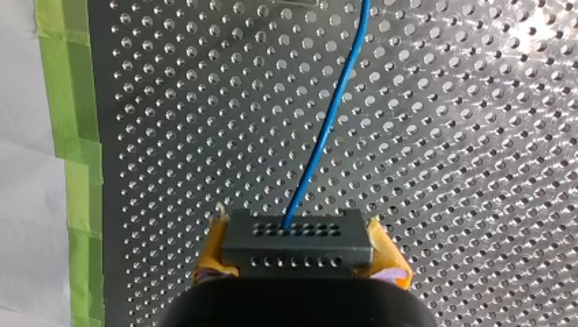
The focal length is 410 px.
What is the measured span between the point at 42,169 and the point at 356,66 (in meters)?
0.339

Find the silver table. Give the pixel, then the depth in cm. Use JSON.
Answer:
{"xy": [479, 136], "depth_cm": 35.3}

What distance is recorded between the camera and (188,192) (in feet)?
1.375

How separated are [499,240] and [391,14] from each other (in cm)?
23.1

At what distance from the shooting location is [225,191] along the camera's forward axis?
1.343 ft

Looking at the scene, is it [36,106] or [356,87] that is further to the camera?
[36,106]

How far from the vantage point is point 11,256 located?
49.9 centimetres

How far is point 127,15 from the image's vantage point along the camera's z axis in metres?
0.356

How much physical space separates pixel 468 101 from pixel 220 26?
217mm

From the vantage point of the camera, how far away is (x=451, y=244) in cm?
39.7

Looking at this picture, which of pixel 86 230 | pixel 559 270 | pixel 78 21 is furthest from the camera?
pixel 86 230

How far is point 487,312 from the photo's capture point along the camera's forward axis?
16.59 inches

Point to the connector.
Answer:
(296, 236)

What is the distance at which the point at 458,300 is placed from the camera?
420 millimetres

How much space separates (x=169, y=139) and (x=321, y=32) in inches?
6.86

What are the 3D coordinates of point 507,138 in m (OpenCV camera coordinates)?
(0.184, -0.031, 0.350)

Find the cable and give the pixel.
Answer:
[327, 123]

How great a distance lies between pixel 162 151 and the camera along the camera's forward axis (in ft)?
1.319

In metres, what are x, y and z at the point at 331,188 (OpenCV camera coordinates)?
(0.039, 0.013, 0.392)

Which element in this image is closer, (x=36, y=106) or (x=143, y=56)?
(x=143, y=56)
